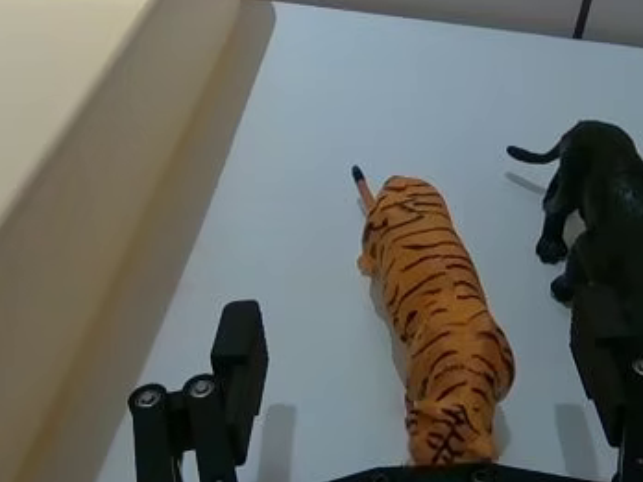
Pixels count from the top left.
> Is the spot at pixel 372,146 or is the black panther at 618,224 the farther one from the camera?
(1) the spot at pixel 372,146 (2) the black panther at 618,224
1
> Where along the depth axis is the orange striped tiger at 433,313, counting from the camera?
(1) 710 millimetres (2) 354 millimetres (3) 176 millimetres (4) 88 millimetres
3
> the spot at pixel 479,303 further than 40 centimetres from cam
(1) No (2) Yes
1
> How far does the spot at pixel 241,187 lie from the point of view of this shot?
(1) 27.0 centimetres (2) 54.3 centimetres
1
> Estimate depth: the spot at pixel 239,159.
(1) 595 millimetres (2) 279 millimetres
2
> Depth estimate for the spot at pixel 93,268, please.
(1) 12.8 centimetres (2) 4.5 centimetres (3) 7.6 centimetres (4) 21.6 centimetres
4
